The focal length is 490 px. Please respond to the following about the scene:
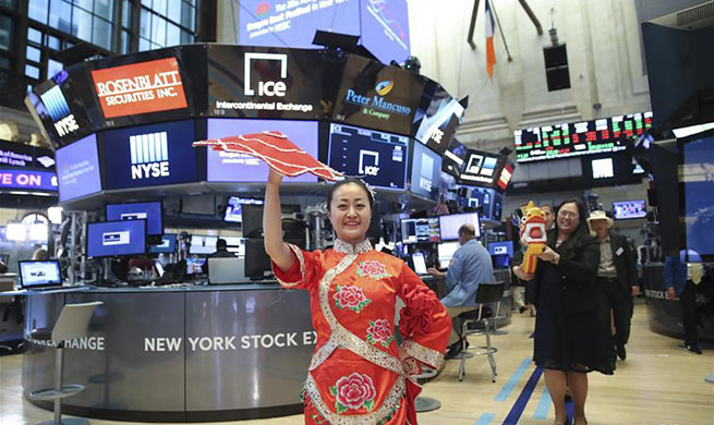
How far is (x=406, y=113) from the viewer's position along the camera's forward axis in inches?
262

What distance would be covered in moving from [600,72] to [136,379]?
15674 millimetres

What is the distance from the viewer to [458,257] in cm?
541

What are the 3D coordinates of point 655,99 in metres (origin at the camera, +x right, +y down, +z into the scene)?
(0.92, -0.35, 1.52)

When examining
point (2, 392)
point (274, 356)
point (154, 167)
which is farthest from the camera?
point (154, 167)

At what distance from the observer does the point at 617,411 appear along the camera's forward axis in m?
3.80

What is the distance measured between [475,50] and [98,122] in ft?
44.6

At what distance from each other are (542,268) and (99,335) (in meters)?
3.64

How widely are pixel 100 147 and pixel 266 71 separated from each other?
2.34 meters

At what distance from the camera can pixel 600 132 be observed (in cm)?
1404

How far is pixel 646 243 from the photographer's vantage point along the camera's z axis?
12.1 m

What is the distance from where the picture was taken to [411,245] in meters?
9.42

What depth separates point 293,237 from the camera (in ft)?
15.7

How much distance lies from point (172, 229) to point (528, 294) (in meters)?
9.44

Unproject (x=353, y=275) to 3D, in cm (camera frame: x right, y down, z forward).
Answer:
(-1, 21, 163)

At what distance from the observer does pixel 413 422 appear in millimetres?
1644

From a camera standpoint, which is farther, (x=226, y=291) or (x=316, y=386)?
(x=226, y=291)

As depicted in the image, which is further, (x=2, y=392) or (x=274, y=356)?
(x=2, y=392)

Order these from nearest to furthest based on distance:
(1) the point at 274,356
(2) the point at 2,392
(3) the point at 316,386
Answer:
(3) the point at 316,386 < (1) the point at 274,356 < (2) the point at 2,392

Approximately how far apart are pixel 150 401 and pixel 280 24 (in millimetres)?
5768

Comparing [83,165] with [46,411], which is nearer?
[46,411]

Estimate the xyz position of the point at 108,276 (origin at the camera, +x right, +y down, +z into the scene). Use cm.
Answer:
(-294, 75, 583)

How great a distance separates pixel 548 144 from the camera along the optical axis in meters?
14.7
